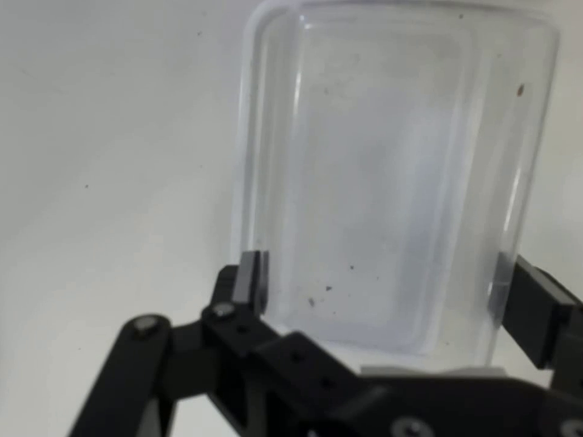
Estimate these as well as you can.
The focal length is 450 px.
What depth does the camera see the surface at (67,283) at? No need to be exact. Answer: About 25 cm from the camera.
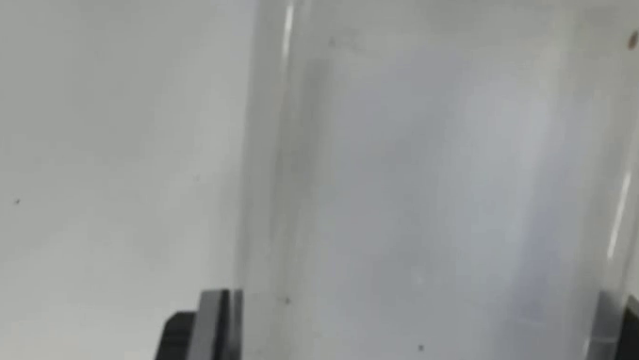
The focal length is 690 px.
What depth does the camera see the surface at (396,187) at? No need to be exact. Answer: About 22 cm from the camera.
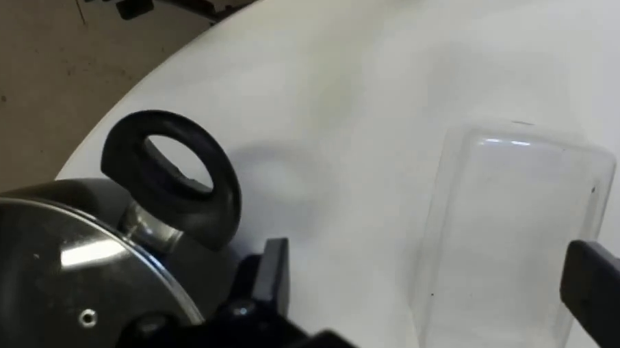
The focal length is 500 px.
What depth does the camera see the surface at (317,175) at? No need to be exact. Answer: About 35 cm from the camera.
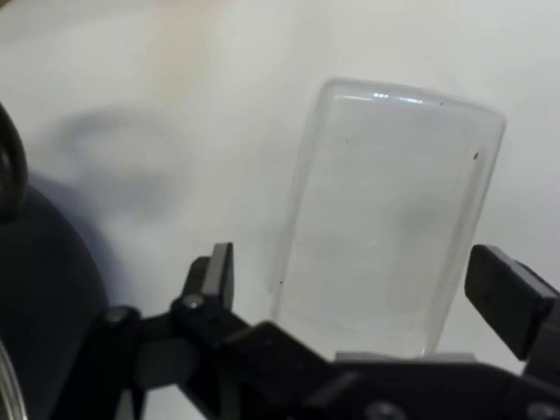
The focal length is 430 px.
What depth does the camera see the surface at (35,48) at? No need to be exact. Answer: About 26 cm from the camera.
